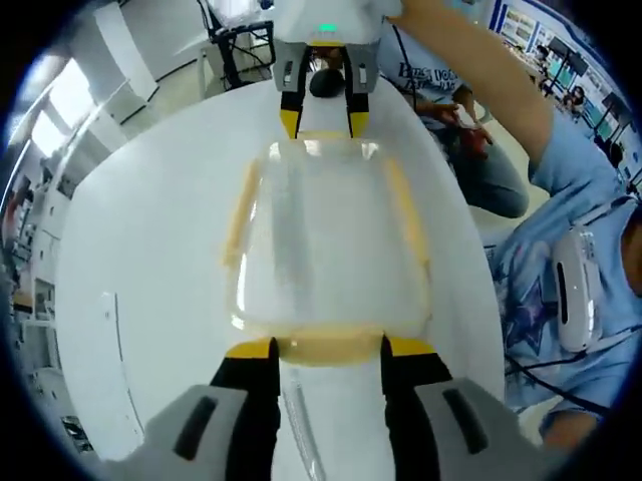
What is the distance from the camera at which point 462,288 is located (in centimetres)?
20.3

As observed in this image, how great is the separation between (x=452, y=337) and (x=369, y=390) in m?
0.107

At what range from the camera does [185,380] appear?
174 millimetres

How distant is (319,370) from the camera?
183mm

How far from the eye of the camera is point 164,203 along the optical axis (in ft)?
0.865

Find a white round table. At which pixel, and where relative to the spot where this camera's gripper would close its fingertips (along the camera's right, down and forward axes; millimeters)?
(151,221), offset (-280, -78, 130)

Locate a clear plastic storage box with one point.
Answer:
(326, 241)

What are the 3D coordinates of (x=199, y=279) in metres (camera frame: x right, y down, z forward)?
(-0.155, 0.048, 0.220)

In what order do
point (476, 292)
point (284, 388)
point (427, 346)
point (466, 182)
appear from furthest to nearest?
point (466, 182) → point (476, 292) → point (284, 388) → point (427, 346)

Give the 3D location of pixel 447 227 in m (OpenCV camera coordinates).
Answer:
(0.148, -0.014, 0.229)

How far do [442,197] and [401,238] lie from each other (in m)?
0.092

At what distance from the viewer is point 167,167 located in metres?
0.293

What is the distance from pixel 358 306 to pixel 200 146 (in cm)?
36.0

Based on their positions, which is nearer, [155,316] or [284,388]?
[284,388]

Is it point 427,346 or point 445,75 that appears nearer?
point 427,346

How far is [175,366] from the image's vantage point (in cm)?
18.0

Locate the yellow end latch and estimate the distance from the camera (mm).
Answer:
[332, 354], 107 mm

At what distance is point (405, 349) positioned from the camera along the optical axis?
0.086 metres

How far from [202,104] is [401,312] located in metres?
0.565

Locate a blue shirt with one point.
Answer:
(529, 257)

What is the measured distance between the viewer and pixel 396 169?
25.4 centimetres
